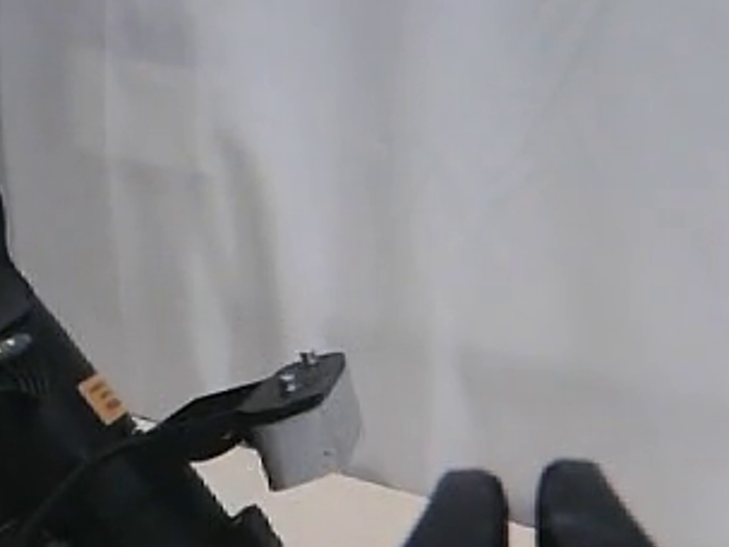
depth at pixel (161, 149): 888 mm
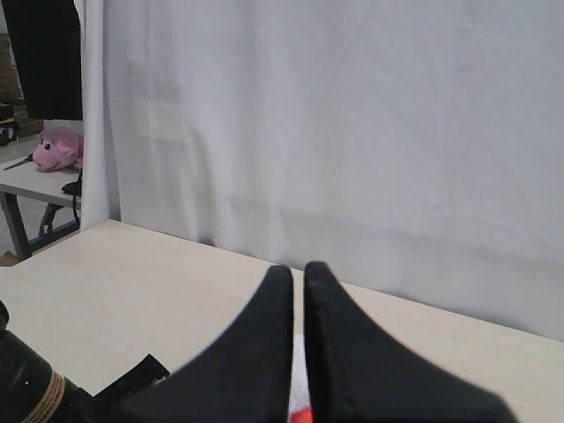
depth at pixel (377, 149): 703 mm
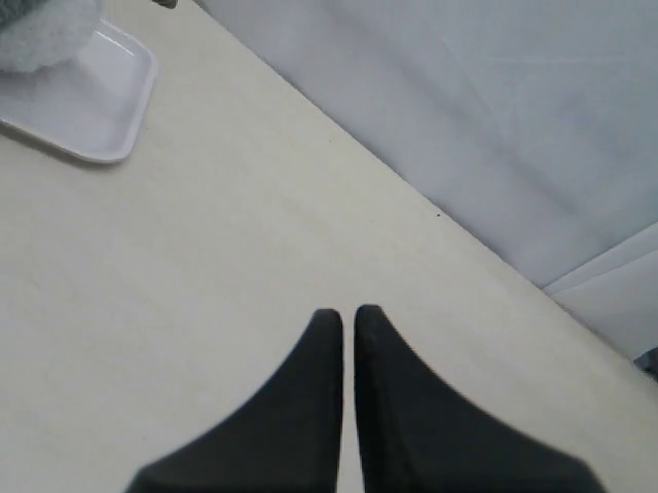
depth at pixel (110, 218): 338 mm
